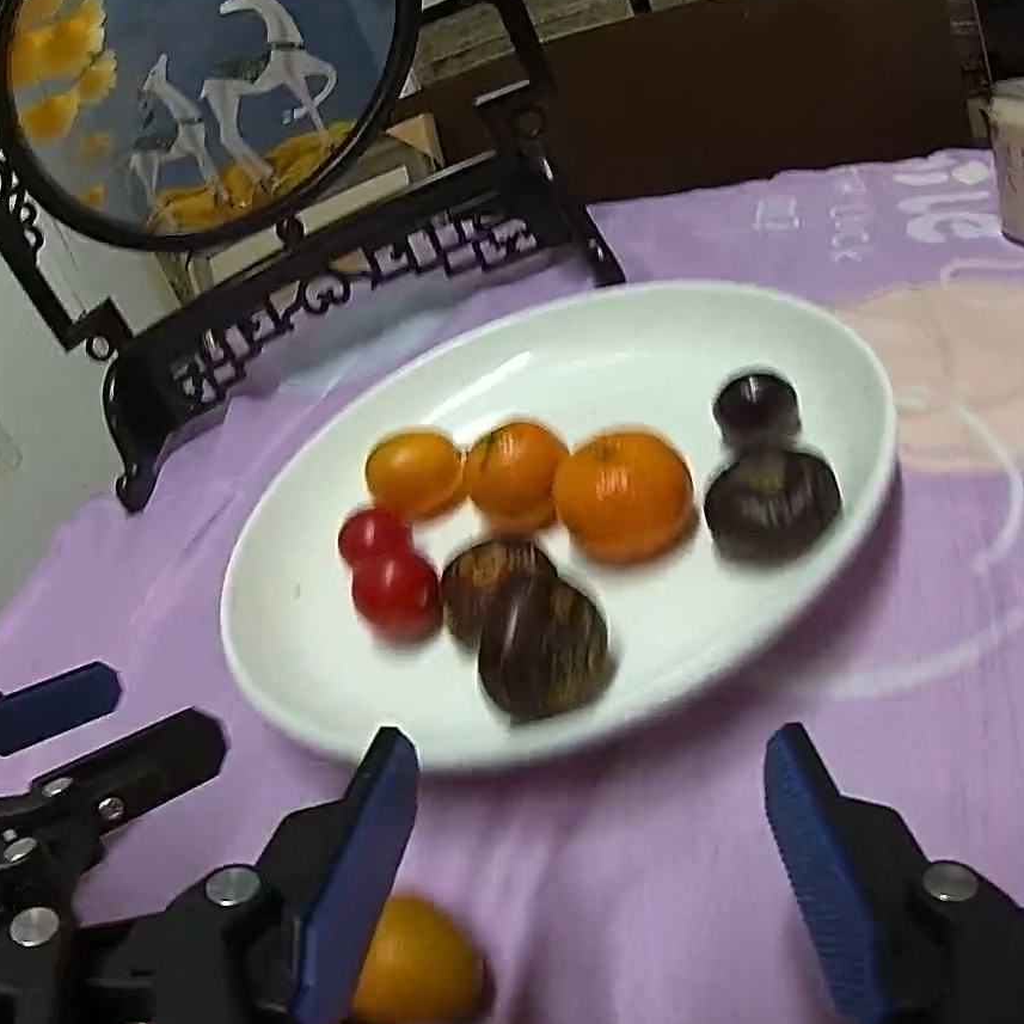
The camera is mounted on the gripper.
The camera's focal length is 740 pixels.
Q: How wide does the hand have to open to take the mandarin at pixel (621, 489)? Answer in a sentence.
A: A gripper closing on the mandarin at pixel (621, 489) needs an opening of about 4.2 cm.
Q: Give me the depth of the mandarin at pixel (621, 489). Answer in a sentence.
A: The estimated depth of the mandarin at pixel (621, 489) from the camera is 22.3 cm.
